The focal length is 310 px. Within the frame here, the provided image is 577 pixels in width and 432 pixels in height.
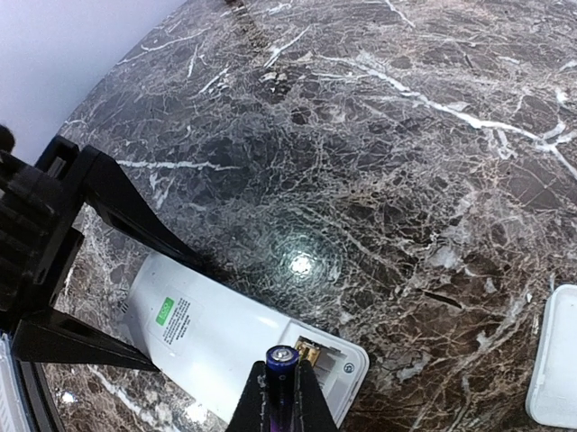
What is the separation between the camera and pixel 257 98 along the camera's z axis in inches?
9.25

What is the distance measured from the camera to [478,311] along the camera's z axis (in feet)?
0.345

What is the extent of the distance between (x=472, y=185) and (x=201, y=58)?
32.4cm

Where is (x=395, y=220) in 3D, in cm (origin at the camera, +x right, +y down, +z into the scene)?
(5.5, 0.2, 14.1)

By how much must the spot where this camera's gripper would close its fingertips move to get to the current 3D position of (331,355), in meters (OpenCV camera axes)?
(0.020, 0.004, 0.022)

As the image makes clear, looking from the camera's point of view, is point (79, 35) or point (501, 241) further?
point (79, 35)

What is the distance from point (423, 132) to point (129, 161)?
0.259m

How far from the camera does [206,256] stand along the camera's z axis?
0.581ft

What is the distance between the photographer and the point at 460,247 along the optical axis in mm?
121

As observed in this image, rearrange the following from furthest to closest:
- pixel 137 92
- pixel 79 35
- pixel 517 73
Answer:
pixel 79 35 → pixel 137 92 → pixel 517 73

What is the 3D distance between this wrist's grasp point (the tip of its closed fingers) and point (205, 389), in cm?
4.9

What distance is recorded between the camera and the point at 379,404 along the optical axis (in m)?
0.105

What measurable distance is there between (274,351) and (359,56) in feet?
0.710

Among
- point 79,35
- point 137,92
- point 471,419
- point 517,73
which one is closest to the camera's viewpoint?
point 471,419

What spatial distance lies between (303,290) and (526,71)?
0.202m

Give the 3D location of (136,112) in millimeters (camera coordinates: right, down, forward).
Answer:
(-173, -125, 331)

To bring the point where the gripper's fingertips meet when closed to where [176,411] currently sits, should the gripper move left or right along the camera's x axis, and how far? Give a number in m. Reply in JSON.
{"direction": "left", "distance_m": 0.056}

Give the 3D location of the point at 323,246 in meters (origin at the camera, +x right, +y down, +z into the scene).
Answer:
(0.021, 0.014, 0.150)

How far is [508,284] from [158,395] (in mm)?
184

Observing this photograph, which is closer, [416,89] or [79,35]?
[416,89]

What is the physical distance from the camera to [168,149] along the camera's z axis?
25.4 centimetres

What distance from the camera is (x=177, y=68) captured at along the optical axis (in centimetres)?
34.8

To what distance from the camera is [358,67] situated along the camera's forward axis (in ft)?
0.676

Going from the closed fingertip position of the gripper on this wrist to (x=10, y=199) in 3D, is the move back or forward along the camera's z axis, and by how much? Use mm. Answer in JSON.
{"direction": "back", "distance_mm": 46}

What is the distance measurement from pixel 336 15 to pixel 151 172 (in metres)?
0.233

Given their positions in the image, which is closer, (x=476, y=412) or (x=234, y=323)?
(x=476, y=412)

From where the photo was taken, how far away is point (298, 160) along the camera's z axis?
0.184 m
